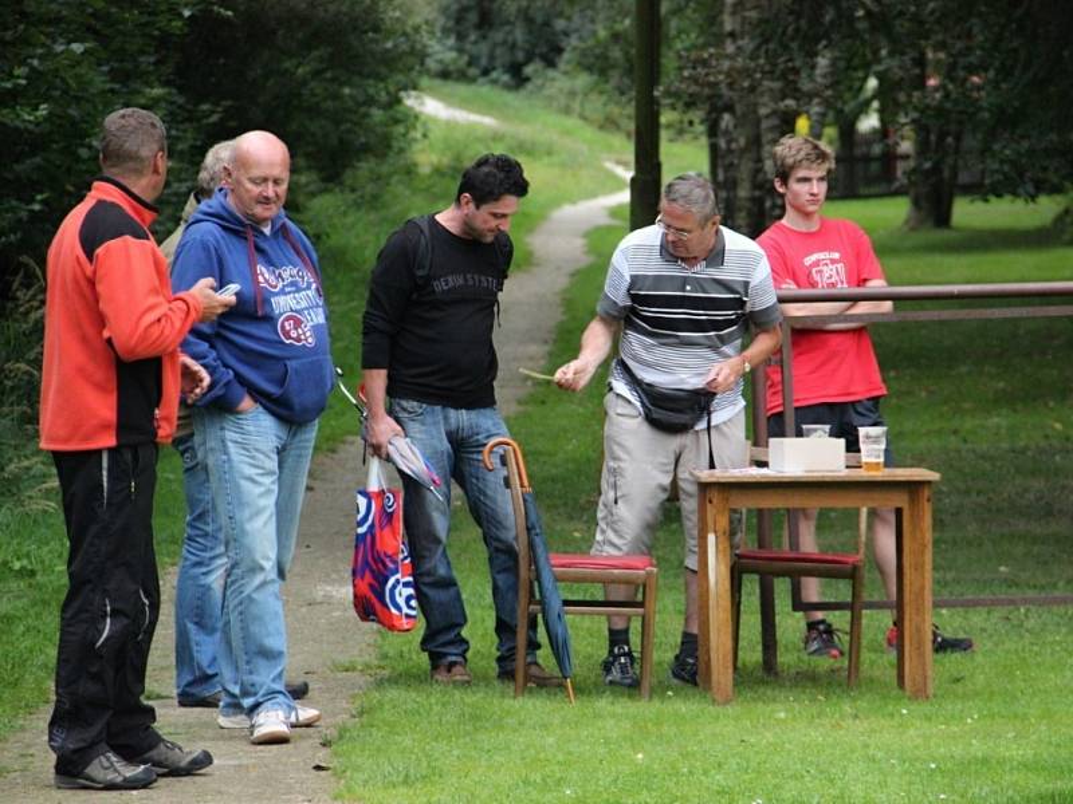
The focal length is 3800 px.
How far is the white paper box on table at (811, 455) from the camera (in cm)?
1416.4
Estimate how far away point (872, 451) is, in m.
14.218
